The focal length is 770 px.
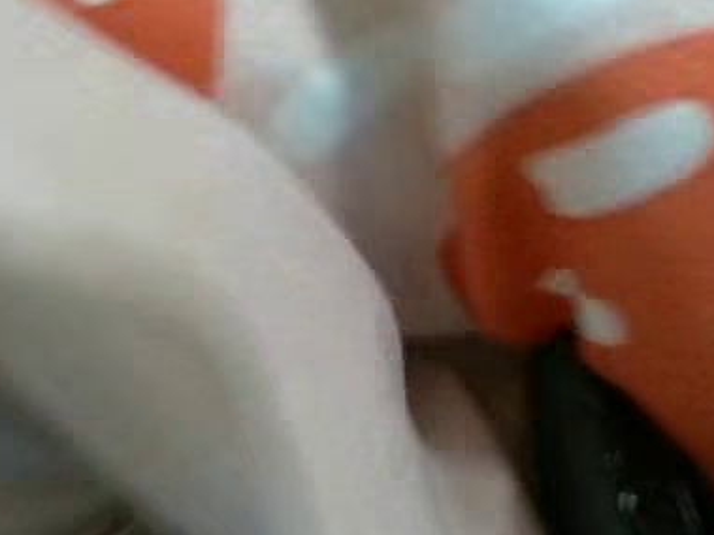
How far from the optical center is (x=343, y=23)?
0.072m

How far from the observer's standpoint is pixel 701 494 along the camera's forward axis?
0.212 ft

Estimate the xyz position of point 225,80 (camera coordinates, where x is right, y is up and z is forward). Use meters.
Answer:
(-0.012, 0.017, 0.071)

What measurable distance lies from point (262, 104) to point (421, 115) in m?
0.015

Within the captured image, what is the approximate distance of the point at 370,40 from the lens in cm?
7.1

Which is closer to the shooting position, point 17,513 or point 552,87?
point 552,87

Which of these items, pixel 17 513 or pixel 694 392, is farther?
pixel 17 513

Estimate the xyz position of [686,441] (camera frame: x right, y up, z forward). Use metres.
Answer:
(0.029, -0.015, 0.065)

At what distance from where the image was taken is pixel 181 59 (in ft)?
0.230

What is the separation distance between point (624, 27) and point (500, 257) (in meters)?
0.022

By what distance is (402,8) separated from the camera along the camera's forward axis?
68 mm

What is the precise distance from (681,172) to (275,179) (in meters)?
0.034

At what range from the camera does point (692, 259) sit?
60mm

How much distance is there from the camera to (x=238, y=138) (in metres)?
0.069

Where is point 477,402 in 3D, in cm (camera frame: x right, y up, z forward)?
(1.2, -1.4, 7.8)

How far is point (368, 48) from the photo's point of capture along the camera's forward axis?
0.232ft

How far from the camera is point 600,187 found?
0.062 meters

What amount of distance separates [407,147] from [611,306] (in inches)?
0.91
